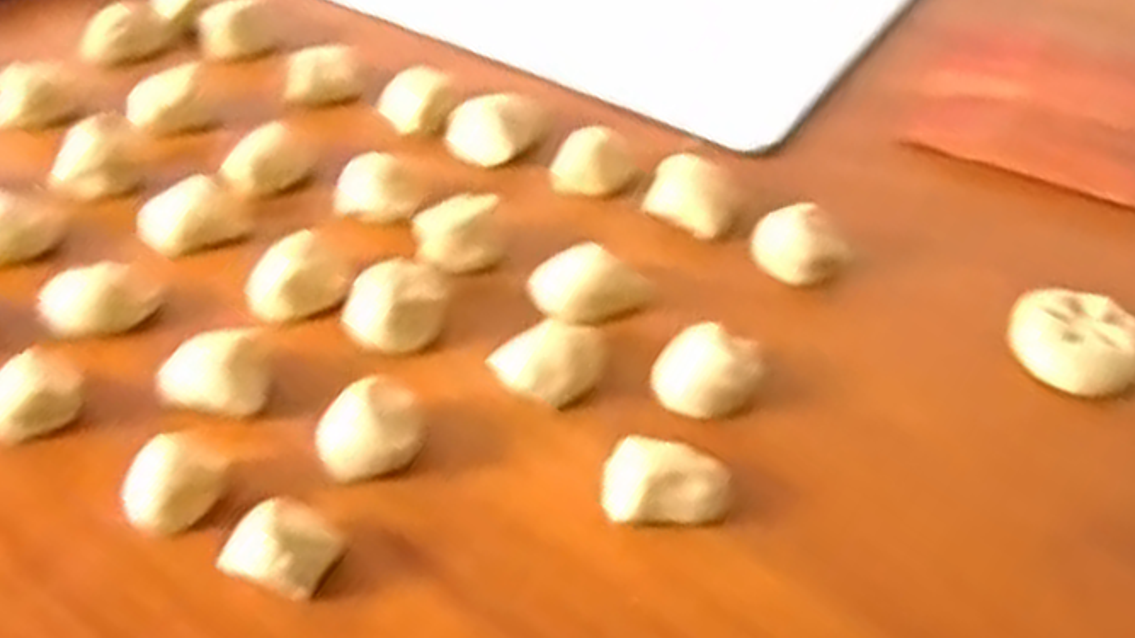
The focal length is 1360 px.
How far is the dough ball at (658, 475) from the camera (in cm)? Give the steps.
Opposite edges: (600, 480), (731, 480)
Physical span ≈ 5.2 cm
Span in pixels = 731 − 600 = 131 px
Distance from the camera = focal length × physical span / span in pixels = 1360 × 5.2 / 131 = 54.0 cm
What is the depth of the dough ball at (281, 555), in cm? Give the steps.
Opposite edges: (236, 525), (329, 571)
Physical span ≈ 3.9 cm
Span in pixels = √((329 − 236)² + (571 − 525)²) = 104 px
Distance from the camera = focal length × physical span / span in pixels = 1360 × 3.9 / 104 = 51.0 cm
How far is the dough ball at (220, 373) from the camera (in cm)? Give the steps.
Opposite edges: (156, 373), (271, 373)
Physical span ≈ 4.9 cm
Span in pixels = 271 − 156 = 115 px
Distance from the camera = focal length × physical span / span in pixels = 1360 × 4.9 / 115 = 57.9 cm
